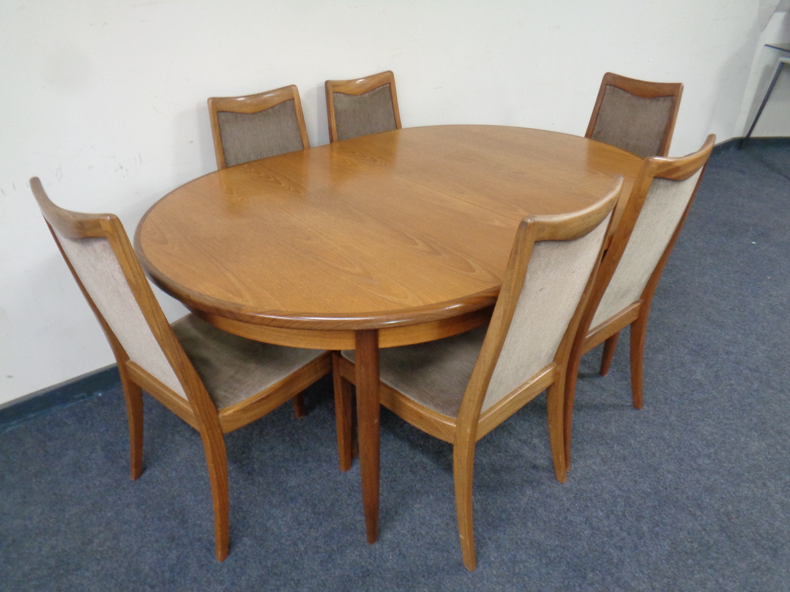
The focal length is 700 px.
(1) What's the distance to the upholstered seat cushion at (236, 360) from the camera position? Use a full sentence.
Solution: Seen from the camera, the upholstered seat cushion at (236, 360) lies at a depth of 1.67 metres.
